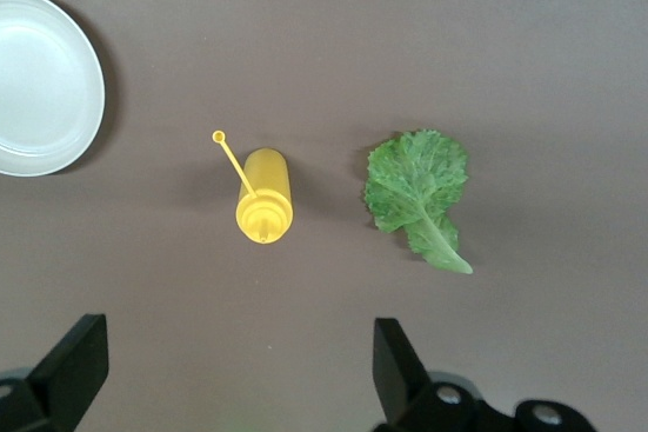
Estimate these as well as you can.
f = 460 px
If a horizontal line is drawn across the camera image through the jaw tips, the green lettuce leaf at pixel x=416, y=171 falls above it.
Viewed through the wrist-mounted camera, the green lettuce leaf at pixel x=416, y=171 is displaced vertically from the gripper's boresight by 1 cm up.
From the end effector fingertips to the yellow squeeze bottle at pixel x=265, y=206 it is 21 cm.
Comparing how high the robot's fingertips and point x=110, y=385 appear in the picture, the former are higher.
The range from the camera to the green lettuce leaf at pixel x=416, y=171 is 49 cm.
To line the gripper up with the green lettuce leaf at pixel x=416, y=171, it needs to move 17 cm to the right.
